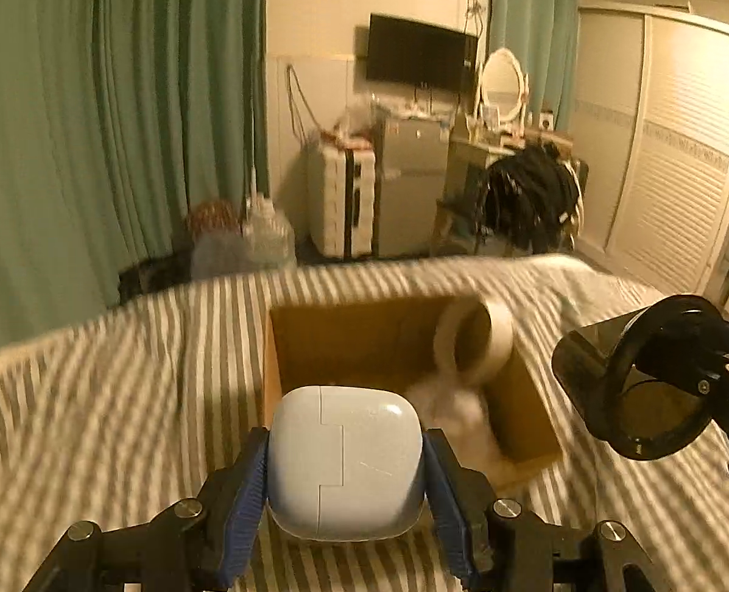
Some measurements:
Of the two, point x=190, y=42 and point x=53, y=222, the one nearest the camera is point x=53, y=222.
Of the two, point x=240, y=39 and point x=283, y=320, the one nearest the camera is point x=283, y=320.
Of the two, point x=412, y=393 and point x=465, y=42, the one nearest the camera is point x=412, y=393.
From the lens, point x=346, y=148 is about 172 centimeters away.
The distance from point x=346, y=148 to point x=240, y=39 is 93 centimeters.
